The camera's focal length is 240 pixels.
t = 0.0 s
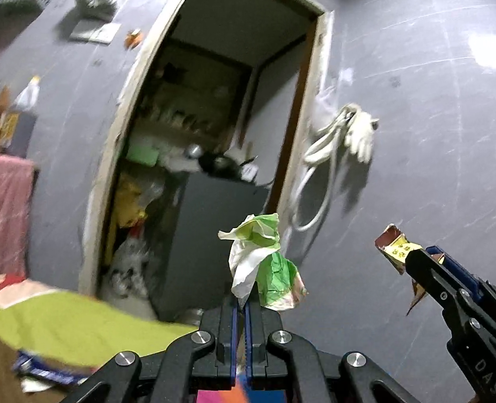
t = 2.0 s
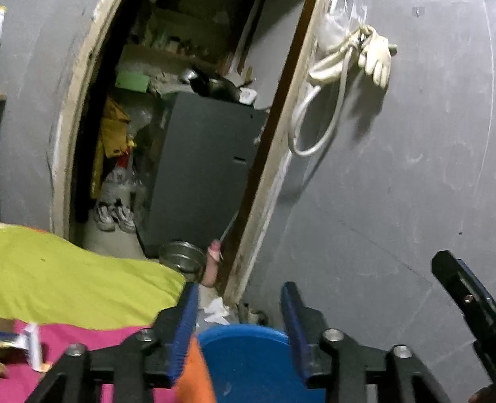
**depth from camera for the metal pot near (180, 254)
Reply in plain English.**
Along the camera's viewing axis, the metal pot near (180, 254) is 1.114 meters out.

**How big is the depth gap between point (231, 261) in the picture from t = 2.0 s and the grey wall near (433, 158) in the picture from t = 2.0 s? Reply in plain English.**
The depth of point (231, 261) in the picture from t = 2.0 s exceeds that of the grey wall near (433, 158) in the picture from t = 2.0 s by 0.525 meters.

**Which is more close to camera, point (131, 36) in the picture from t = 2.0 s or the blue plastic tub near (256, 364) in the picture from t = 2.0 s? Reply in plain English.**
Comparing point (131, 36) in the picture from t = 2.0 s and the blue plastic tub near (256, 364) in the picture from t = 2.0 s, the smaller distance from the camera belongs to the blue plastic tub near (256, 364) in the picture from t = 2.0 s.

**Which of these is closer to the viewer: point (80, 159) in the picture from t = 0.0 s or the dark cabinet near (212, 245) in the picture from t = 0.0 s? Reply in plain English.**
Between the dark cabinet near (212, 245) in the picture from t = 0.0 s and point (80, 159) in the picture from t = 0.0 s, the nearer to the camera turns out to be point (80, 159) in the picture from t = 0.0 s.

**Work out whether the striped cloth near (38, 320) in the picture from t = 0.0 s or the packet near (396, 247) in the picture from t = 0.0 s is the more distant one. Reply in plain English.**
Ranking the striped cloth near (38, 320) in the picture from t = 0.0 s and the packet near (396, 247) in the picture from t = 0.0 s by depth, the farther comes out as the striped cloth.

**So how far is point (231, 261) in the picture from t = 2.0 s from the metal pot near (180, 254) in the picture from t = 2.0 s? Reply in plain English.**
Measured point to point, point (231, 261) in the picture from t = 2.0 s and the metal pot near (180, 254) in the picture from t = 2.0 s are 0.277 meters apart.

